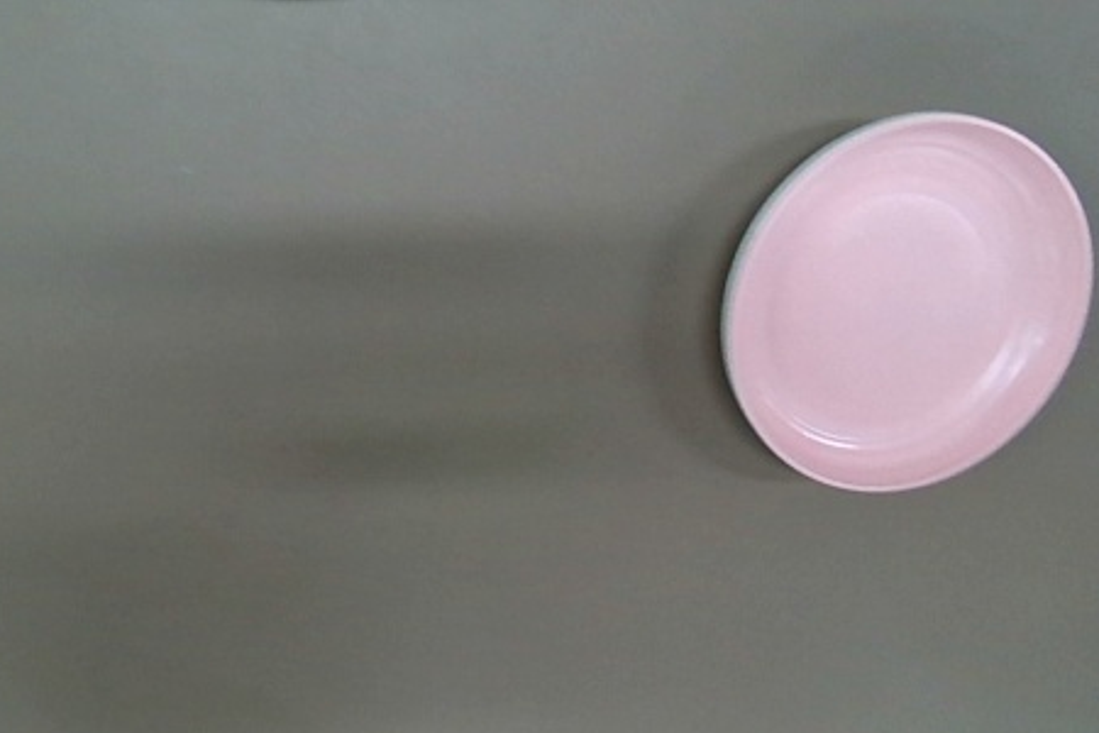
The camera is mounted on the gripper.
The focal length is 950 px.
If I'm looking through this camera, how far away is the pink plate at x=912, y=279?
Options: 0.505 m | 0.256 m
0.505 m
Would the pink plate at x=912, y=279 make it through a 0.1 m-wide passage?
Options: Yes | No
No
